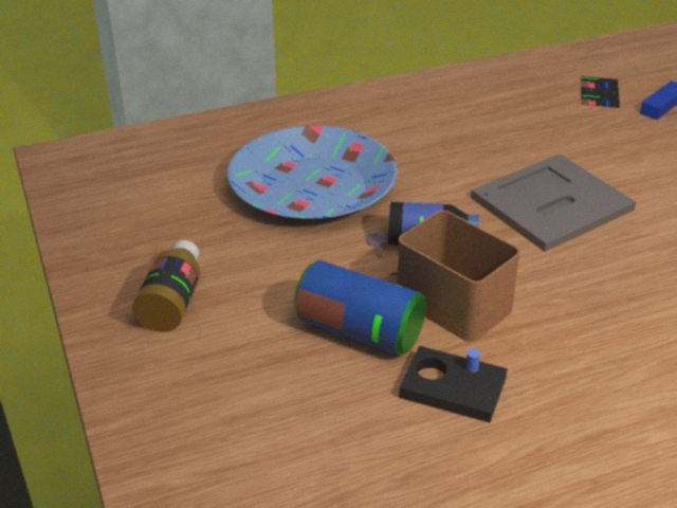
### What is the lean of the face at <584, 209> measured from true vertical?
approx. 90°

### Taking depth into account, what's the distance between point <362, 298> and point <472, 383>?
approx. 135 mm

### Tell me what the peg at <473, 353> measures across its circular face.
approx. 13 mm

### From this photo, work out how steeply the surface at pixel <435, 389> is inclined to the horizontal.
approx. 0°

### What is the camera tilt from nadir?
approx. 52°

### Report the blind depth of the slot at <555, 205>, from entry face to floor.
approx. 7 mm

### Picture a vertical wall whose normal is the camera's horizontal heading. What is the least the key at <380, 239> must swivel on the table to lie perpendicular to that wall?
approx. 4°

